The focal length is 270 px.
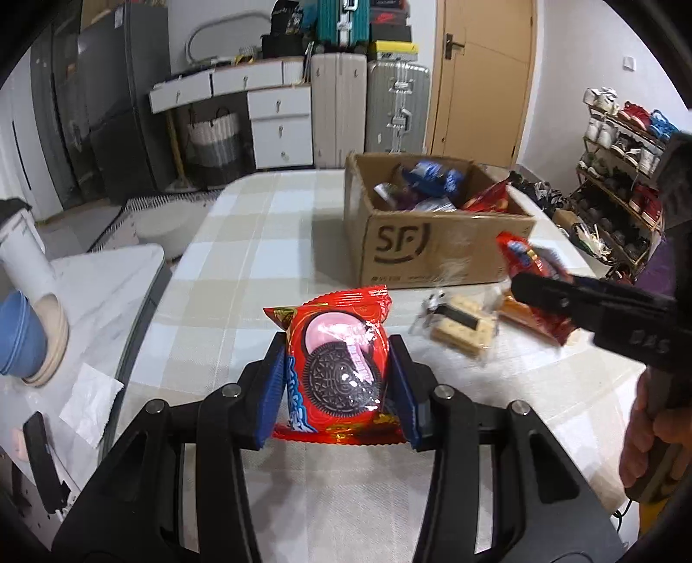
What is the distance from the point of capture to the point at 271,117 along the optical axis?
1.403m

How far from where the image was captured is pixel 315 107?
1.388 metres

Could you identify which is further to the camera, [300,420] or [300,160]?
[300,160]

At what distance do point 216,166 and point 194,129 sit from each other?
34.4cm

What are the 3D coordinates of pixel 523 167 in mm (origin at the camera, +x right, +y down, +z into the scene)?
(2348, -1363, 2548)

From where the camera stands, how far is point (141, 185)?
1.581 metres

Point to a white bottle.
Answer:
(21, 256)

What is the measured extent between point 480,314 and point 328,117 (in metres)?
1.560

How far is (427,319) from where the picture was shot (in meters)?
0.293

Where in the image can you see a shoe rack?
(623, 173)

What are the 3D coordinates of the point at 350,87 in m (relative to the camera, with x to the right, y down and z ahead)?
(0.070, -1.124, 1.304)

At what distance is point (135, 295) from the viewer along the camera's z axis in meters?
0.464

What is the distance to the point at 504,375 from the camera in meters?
0.230

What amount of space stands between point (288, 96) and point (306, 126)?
0.769ft

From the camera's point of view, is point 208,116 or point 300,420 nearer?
point 300,420

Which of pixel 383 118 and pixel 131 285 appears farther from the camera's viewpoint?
pixel 383 118

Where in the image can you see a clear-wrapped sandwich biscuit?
[462, 325]

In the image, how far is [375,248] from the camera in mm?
265

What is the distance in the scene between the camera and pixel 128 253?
0.572 m

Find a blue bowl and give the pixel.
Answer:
[21,341]

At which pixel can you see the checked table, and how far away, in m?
(242, 242), 0.422 m

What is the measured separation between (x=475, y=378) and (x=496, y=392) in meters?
0.030

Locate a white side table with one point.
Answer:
(87, 285)
